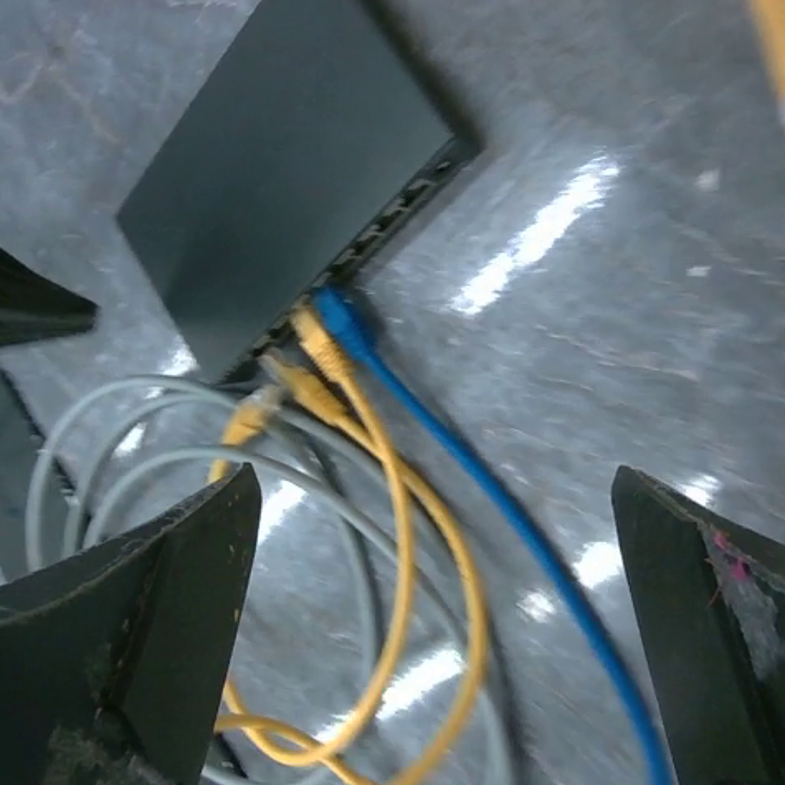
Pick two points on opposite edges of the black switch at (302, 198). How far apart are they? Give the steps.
Actual size ≈ 10.3 cm
Opposite edges: (198, 93), (364, 261)
Size in the image = √((364 − 198)² + (261 − 93)²) = 236 px
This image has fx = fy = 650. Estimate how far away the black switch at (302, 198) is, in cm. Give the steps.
Depth = focal length × actual size ÷ size in the image = 650 × 10.3 ÷ 236 = 28.4 cm
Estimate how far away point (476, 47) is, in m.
0.238
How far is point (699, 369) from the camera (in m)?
0.217
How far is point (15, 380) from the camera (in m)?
0.418
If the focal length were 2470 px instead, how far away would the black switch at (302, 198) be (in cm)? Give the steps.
Depth = focal length × actual size ÷ size in the image = 2470 × 10.3 ÷ 236 = 107.8 cm
